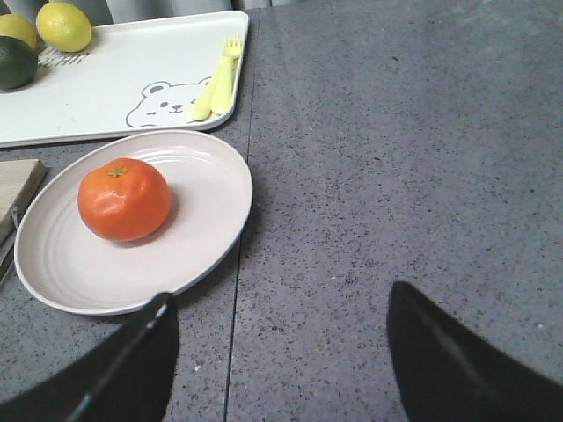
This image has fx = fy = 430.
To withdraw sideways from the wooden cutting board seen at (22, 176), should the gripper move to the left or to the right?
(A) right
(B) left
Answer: (A)
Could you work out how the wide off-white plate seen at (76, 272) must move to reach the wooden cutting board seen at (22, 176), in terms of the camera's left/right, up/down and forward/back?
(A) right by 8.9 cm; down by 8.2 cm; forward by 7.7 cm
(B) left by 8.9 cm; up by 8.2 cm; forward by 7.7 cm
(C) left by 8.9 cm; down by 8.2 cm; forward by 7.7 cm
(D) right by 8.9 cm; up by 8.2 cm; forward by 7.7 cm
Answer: (B)
